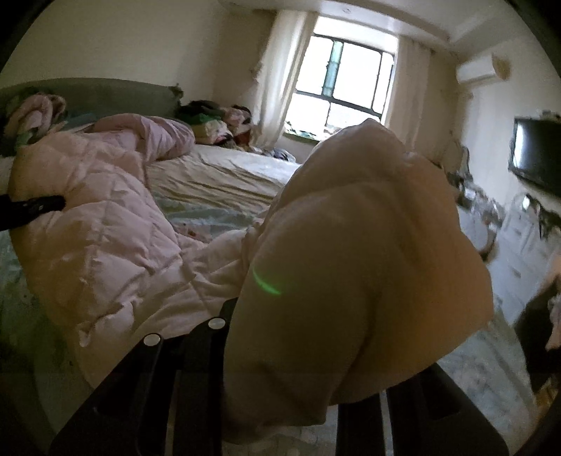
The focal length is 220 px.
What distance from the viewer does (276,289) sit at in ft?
0.211

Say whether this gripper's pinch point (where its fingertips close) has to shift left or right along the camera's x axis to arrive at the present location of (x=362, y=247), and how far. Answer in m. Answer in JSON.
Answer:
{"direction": "right", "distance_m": 0.024}

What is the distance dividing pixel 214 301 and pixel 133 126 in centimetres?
112.4

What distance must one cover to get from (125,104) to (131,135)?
81.6cm

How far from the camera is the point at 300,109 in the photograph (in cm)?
300.3

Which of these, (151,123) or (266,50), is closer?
(151,123)

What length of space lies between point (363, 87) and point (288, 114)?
4.856ft

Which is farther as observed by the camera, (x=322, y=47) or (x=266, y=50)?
(x=322, y=47)

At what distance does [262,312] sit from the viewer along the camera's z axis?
0.207 ft

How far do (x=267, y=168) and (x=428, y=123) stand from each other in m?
2.361

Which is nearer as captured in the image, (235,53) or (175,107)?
(175,107)

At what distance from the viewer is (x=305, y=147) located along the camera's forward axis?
105.27 inches

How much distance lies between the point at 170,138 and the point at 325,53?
3.071 metres

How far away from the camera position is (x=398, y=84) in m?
1.910

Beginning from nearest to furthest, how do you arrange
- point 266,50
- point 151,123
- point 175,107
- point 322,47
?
point 151,123, point 175,107, point 266,50, point 322,47

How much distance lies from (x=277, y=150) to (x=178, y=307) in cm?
263.4

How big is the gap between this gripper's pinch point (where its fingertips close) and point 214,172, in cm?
95.6

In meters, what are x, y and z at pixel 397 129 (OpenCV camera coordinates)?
(1.460, -1.240, 2.162)

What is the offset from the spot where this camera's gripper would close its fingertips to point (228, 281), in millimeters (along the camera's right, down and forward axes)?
(-36, -2, 11)

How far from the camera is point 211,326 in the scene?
0.237ft

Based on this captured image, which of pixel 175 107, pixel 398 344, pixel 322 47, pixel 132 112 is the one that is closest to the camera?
pixel 398 344

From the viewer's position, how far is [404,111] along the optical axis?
2048mm

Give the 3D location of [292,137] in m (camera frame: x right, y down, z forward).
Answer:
(0.179, -1.228, 2.660)

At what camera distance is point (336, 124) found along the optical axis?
9.847ft

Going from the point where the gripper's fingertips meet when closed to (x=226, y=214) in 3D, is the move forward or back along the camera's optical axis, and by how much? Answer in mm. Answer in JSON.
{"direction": "forward", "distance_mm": 384}

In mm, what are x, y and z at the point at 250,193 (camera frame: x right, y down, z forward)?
(-107, -133, 777)

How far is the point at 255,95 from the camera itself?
2363mm
